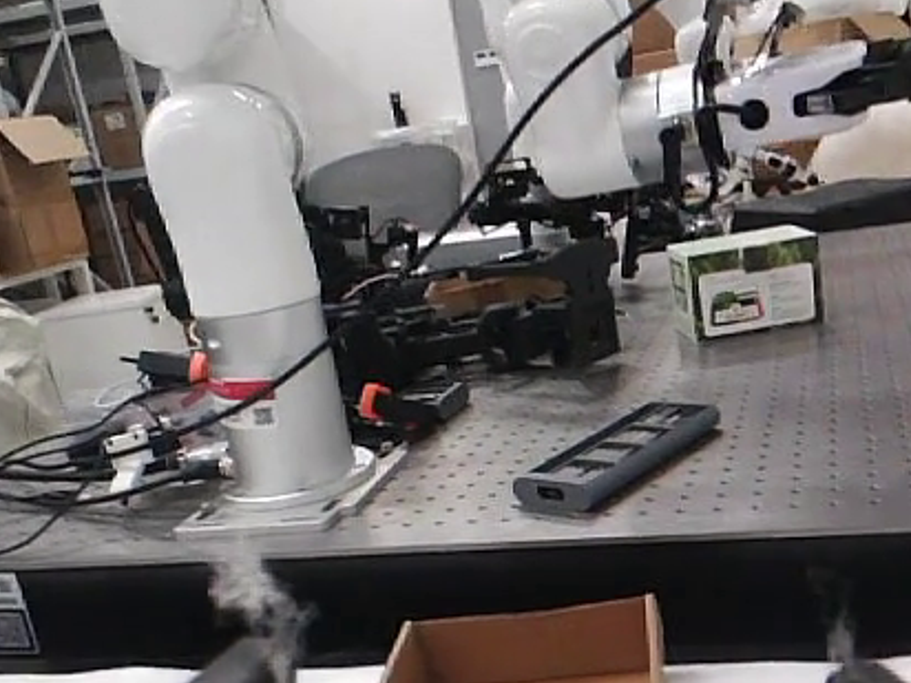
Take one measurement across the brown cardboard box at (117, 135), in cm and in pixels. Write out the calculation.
Real size: about 31.1 cm
Edge pixels: (109, 104), (126, 169)
Size in the image = sqrt((126 - 109)^2 + (169 - 104)^2) = 67 px
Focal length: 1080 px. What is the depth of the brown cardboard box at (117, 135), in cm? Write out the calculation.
Depth = focal length * real size / size in the image = 1080 * 31.1 / 67 = 501.3 cm
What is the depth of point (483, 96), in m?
6.481
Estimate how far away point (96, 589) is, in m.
0.796
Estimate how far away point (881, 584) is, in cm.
65.5
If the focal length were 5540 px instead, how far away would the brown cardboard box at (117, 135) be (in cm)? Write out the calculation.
Depth = focal length * real size / size in the image = 5540 * 31.1 / 67 = 2571.6 cm
